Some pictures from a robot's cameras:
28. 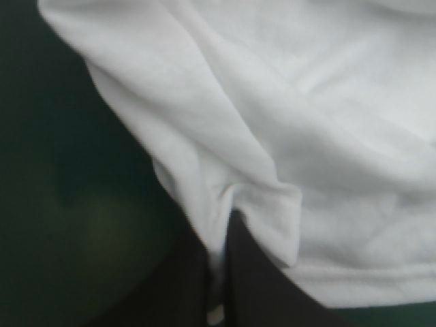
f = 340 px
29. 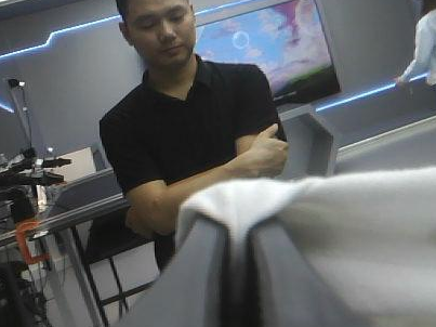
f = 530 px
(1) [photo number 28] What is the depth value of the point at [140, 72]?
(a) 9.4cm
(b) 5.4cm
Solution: (a) 9.4cm
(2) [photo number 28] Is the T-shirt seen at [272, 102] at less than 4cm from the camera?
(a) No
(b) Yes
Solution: (a) No
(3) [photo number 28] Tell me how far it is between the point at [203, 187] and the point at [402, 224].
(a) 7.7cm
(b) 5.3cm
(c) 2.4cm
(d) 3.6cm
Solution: (a) 7.7cm
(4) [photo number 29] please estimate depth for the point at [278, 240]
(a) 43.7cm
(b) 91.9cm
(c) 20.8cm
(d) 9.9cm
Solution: (d) 9.9cm
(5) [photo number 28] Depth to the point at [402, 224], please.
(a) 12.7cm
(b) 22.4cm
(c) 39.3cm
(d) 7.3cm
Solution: (a) 12.7cm
